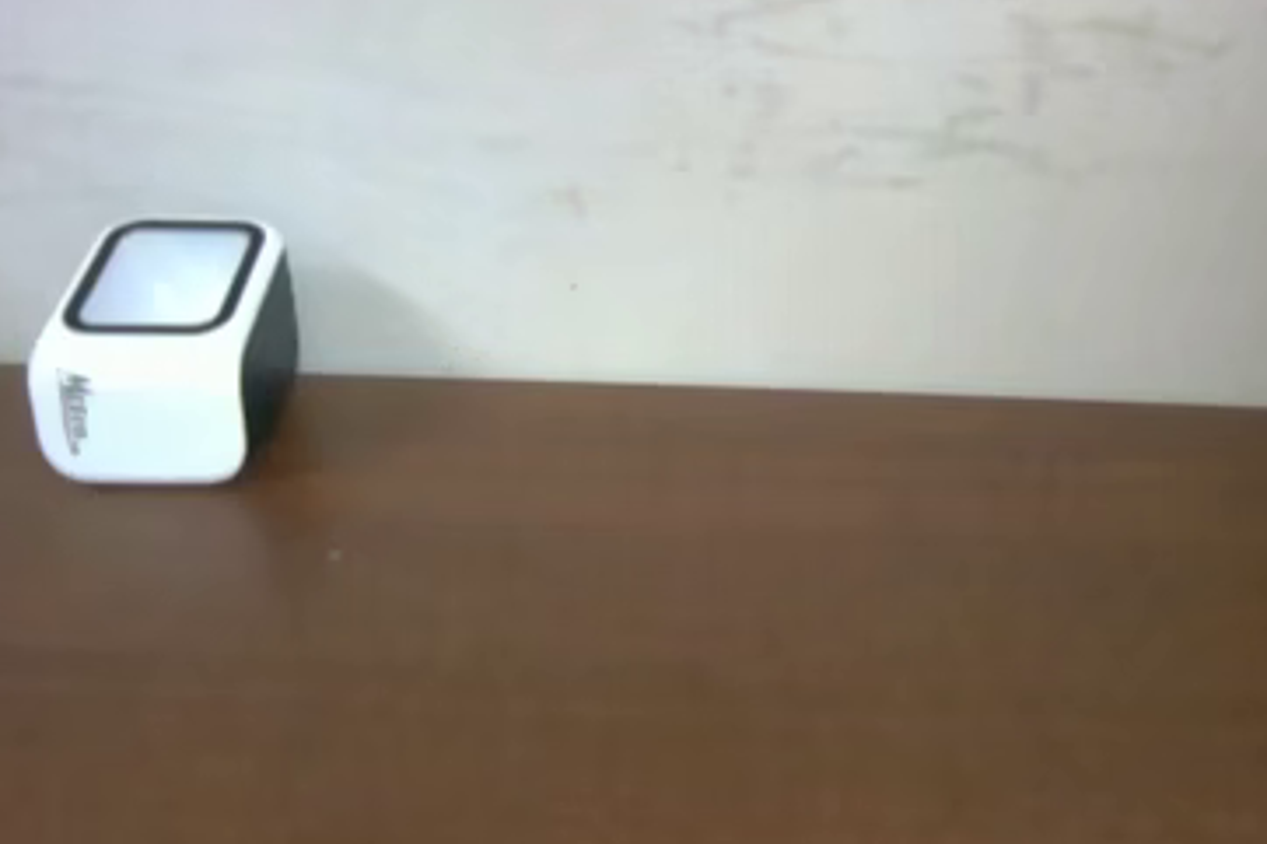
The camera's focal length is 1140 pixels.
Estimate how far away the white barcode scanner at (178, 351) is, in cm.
50.5
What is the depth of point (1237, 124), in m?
0.574
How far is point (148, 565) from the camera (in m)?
0.454
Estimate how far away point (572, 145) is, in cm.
57.7
